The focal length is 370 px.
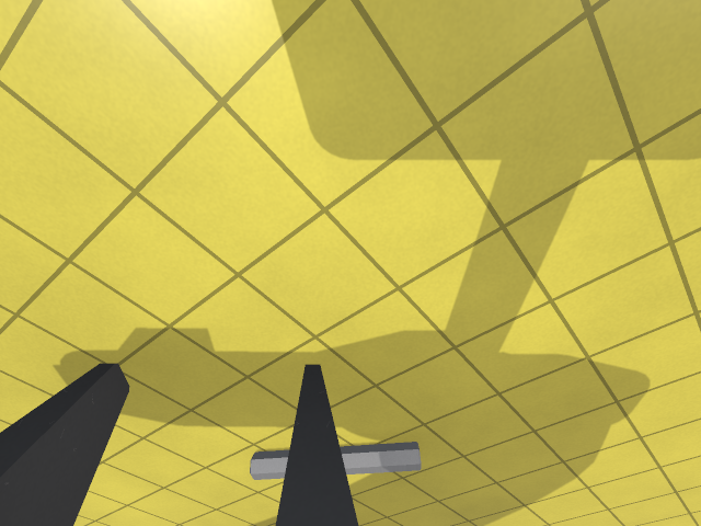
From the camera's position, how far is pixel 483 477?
0.136m

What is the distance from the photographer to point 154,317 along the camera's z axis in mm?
88

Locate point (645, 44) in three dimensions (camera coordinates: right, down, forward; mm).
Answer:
(44, -33, 55)

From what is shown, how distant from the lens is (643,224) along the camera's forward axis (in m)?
0.073

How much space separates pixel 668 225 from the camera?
0.073 metres

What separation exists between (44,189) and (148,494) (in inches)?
5.16

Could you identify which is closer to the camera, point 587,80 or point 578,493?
point 587,80

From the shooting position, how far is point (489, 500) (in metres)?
0.147

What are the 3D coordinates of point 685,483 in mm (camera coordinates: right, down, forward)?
(126, 83, 138)

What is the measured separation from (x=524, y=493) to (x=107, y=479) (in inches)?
6.24

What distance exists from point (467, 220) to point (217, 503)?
15.1 cm

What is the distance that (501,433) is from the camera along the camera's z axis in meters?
0.118

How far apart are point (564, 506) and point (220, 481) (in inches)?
5.43

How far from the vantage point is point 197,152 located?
6.5cm

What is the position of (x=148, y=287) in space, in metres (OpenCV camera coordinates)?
(-0.046, 0.006, 0.083)

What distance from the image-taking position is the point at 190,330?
0.091m

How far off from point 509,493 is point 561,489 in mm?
19

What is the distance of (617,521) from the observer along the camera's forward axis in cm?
15.9

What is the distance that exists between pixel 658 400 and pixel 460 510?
89 millimetres

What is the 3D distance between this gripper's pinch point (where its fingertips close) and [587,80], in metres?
0.100

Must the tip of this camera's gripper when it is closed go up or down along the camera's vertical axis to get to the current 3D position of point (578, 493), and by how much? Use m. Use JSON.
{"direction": "down", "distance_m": 0.061}
